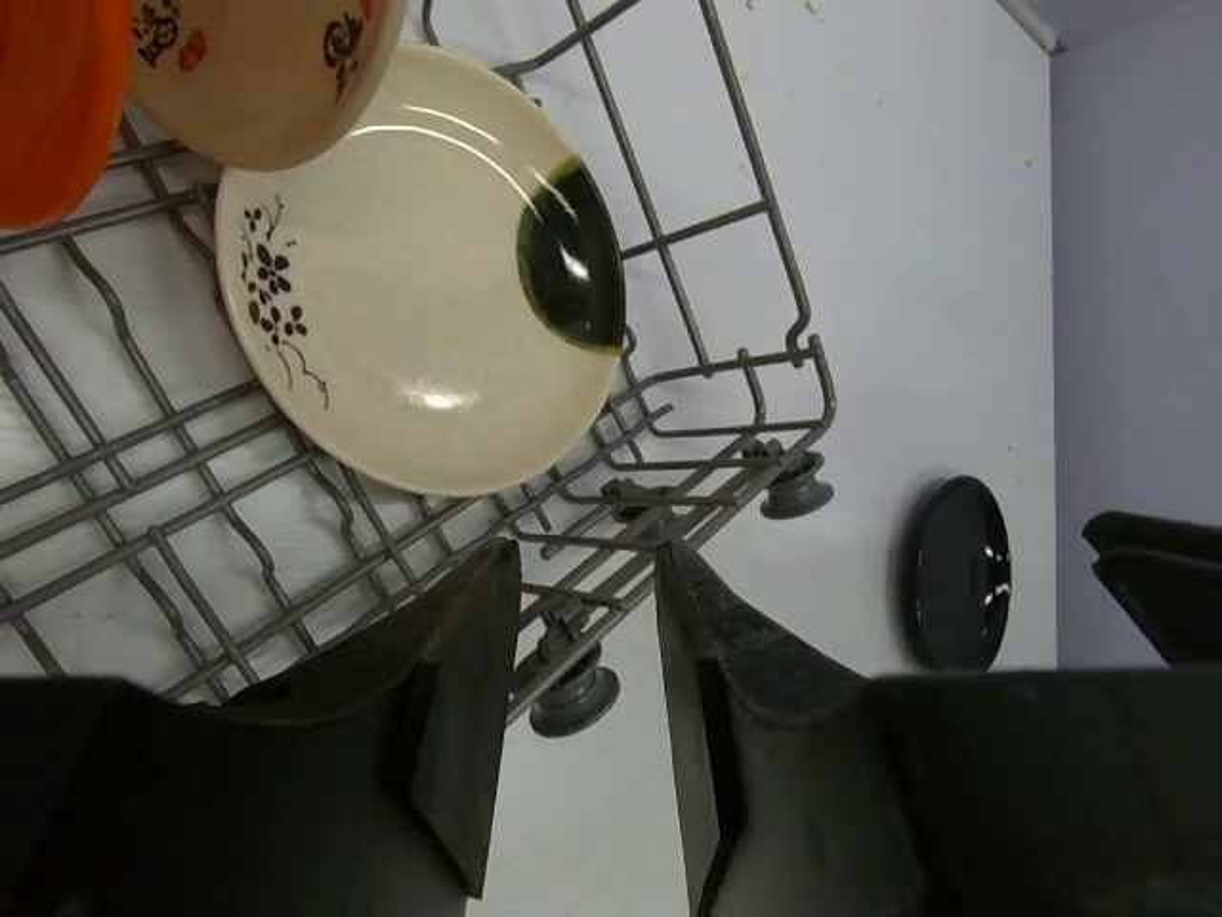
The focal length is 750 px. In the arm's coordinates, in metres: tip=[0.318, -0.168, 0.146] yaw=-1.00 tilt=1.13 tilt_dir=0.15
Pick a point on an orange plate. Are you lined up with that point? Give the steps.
Orange plate: at (65, 48)
Going straight down, the gripper lands at: (339, 544)
Error right in the image ≈ -0.086 m
Error up in the image ≈ 0.087 m
Image right, in the arm's axes = (cos(yaw), sin(yaw)) = (cos(-1.00), sin(-1.00)) = (0.540, -0.841)
Image up, in the arm's axes = (-sin(yaw), cos(yaw)) = (0.841, 0.540)
Move = error right × image right + error up × image up = -0.086 × (0.540, -0.841) + 0.087 × (0.841, 0.540) = (0.027, 0.119) m
Goal = tip + move = (0.318, -0.168) + (0.027, 0.119) = (0.345, -0.049) m
Distance to move = √(0.027² + 0.119²) = 0.122 m
Lined up (within 0.02 m)? 0.122 ≥ 0.02, so no
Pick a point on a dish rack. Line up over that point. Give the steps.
Dish rack: at (401, 545)
Going straight down, the gripper lands at: (339, 544)
Error right in the image ≈ 0.022 m
Error up in the image ≈ -0.001 m
Image right, in the arm's axes = (cos(yaw), sin(yaw)) = (cos(-1.00), sin(-1.00)) = (0.540, -0.841)
Image up, in the arm's axes = (-sin(yaw), cos(yaw)) = (0.841, 0.540)
Move = error right × image right + error up × image up = 0.022 × (0.540, -0.841) + (-0.001) × (0.841, 0.540) = (0.011, -0.019) m
Goal = tip + move = (0.318, -0.168) + (0.011, -0.019) = (0.329, -0.187) m
Distance to move = √(0.011² + (-0.019)²) = 0.022 m
Lined up before moving (within 0.02 m)? 0.022 ≥ 0.02, so no
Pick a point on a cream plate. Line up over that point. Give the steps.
Cream plate: at (422, 281)
Going straight down, the gripper lands at: (339, 544)
Error right in the image ≈ 0.022 m
Error up in the image ≈ 0.092 m
Image right, in the arm's axes = (cos(yaw), sin(yaw)) = (cos(-1.00), sin(-1.00)) = (0.540, -0.841)
Image up, in the arm's axes = (-sin(yaw), cos(yaw)) = (0.841, 0.540)
Move = error right × image right + error up × image up = 0.022 × (0.540, -0.841) + 0.092 × (0.841, 0.540) = (0.089, 0.031) m
Goal = tip + move = (0.318, -0.168) + (0.089, 0.031) = (0.407, -0.137) m
Distance to move = √(0.089² + 0.031²) = 0.094 m
Lined up before moving (within 0.02 m)? 0.094 ≥ 0.02, so no
